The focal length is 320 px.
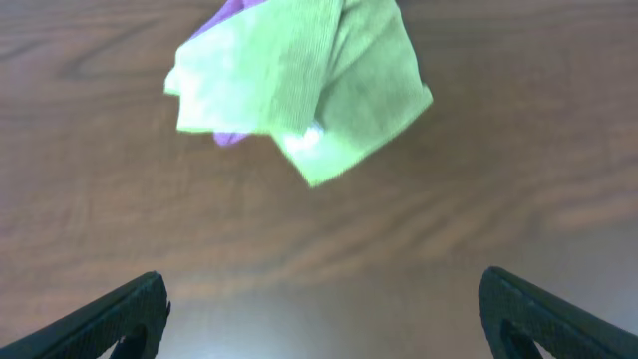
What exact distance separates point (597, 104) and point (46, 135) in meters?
0.526

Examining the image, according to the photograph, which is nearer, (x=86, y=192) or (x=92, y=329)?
(x=92, y=329)

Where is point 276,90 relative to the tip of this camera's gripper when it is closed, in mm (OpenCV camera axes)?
(-30, -102, 152)

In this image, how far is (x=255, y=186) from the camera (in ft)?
0.961

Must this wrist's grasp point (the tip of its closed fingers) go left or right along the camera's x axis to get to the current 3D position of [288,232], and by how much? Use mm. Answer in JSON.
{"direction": "left", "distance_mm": 24}

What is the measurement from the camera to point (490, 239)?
0.278 m

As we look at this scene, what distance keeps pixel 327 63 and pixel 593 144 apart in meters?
0.256

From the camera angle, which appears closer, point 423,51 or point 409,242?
point 409,242

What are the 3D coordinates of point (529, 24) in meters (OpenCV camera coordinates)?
(0.215, -0.154, 0.321)

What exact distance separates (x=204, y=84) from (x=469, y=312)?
29.4 cm

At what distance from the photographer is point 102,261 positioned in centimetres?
28.2

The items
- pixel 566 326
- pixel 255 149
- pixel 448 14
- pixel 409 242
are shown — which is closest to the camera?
pixel 566 326

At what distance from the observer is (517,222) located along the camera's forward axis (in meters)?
0.280

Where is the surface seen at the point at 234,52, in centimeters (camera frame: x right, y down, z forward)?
(-6.7, -10.4, 26.6)

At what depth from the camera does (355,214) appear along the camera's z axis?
0.937 ft

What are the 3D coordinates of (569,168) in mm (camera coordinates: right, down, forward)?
(229, -9, 289)

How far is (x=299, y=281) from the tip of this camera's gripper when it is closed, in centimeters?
18.8

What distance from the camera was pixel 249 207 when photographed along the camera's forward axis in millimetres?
289

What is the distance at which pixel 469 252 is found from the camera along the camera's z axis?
0.907 ft

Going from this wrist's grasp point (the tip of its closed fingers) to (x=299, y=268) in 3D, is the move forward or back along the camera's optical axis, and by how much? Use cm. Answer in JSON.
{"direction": "forward", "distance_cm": 18.2}

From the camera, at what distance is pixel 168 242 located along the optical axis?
284 millimetres

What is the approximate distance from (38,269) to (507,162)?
42.9 centimetres

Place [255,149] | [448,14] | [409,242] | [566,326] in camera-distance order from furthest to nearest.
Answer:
[448,14] → [255,149] → [409,242] → [566,326]

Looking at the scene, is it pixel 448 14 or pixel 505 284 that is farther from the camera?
pixel 448 14

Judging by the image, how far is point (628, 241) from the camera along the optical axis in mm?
274

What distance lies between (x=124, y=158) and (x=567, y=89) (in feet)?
1.395

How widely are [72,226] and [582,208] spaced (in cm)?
45.4
